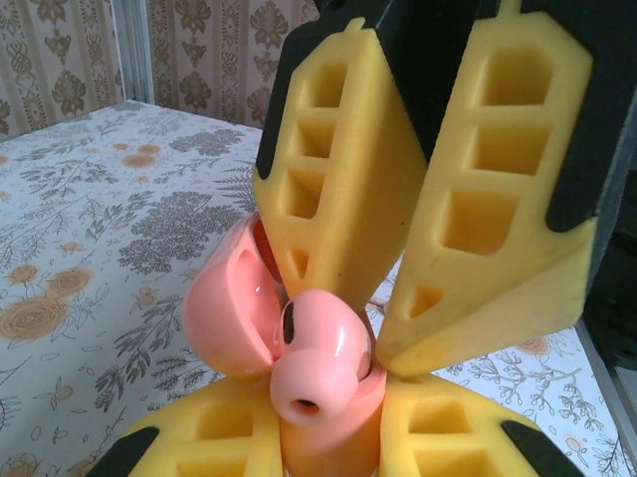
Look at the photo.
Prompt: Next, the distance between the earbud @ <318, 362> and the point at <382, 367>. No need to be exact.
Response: As the crow flies, the earbud @ <318, 362> to the point at <382, 367> is 2 centimetres.

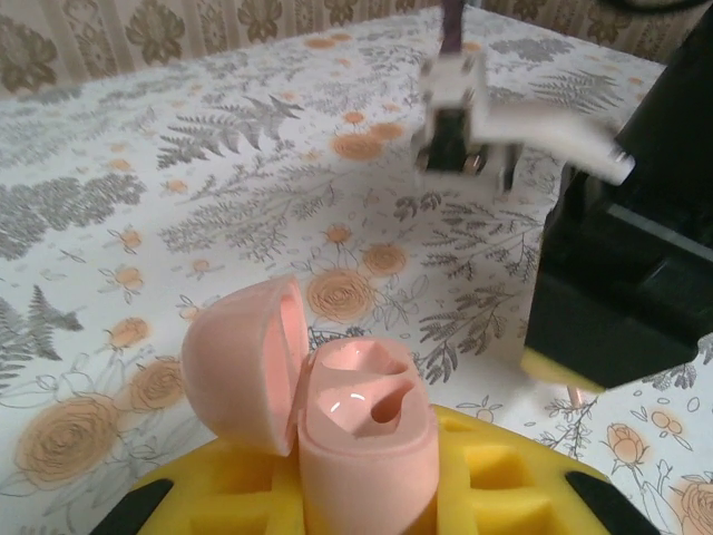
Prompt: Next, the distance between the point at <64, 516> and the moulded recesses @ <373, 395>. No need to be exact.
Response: As the crow flies, the point at <64, 516> to the moulded recesses @ <373, 395> is 17 centimetres.

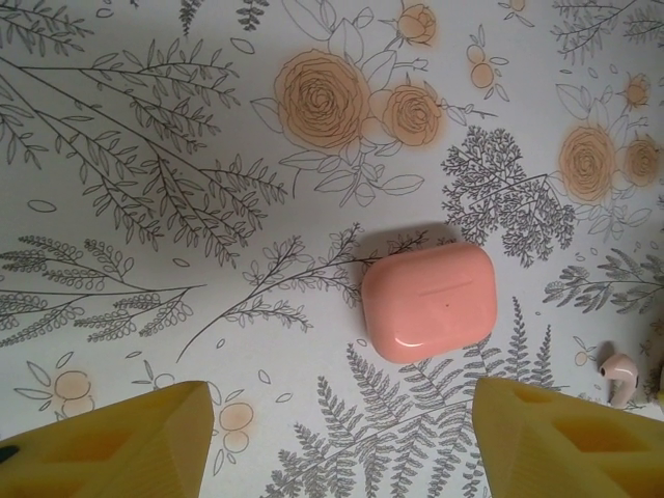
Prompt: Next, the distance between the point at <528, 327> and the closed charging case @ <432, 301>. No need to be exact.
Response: As the crow flies, the point at <528, 327> to the closed charging case @ <432, 301> is 8 centimetres.

